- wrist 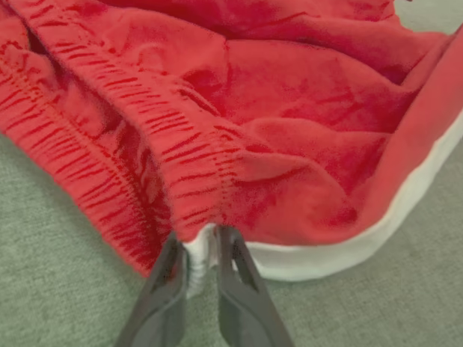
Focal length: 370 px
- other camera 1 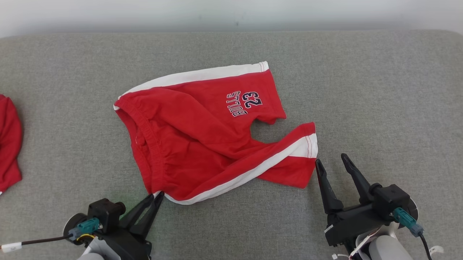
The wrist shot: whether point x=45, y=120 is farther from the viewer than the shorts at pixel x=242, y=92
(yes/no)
no
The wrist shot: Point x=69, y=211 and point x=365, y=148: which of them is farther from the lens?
point x=365, y=148
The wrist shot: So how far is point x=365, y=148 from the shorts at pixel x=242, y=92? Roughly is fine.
2 inches
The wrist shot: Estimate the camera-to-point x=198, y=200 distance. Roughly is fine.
4 inches
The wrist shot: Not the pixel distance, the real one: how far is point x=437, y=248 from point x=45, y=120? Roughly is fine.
6 inches
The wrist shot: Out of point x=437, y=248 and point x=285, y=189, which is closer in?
point x=285, y=189
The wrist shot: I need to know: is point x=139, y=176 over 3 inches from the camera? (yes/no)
yes
